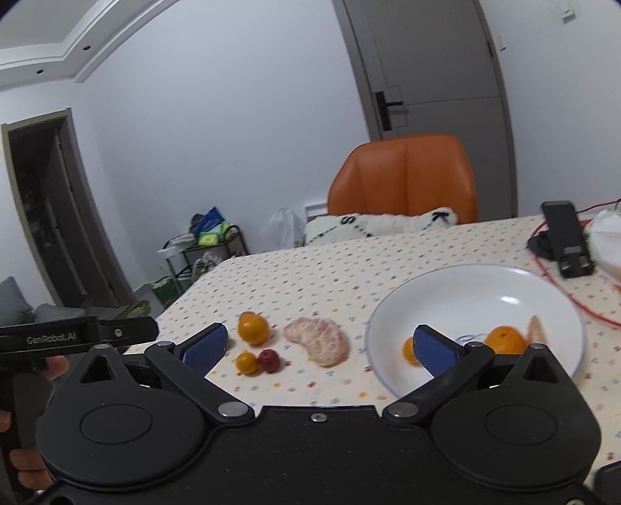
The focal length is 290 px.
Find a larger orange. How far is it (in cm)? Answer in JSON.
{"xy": [253, 328], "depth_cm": 32.7}
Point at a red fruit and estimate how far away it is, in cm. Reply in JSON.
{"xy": [268, 360], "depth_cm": 28.8}
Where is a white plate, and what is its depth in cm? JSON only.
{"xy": [460, 300], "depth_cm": 29.4}
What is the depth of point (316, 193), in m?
1.813
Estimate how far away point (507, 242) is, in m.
0.397
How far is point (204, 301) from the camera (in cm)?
48.3
